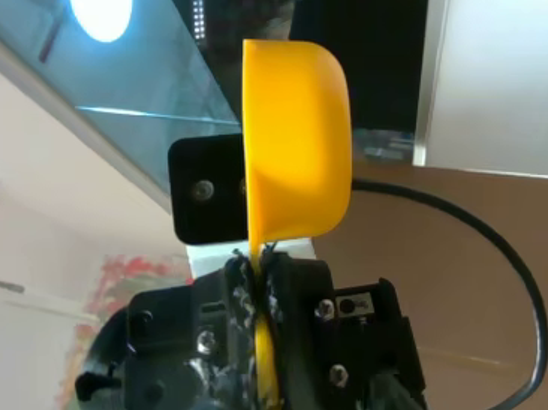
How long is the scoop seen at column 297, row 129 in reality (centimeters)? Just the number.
5.3
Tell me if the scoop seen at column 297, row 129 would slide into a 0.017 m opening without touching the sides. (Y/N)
N.
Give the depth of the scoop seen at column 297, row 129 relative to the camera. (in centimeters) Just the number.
12.4
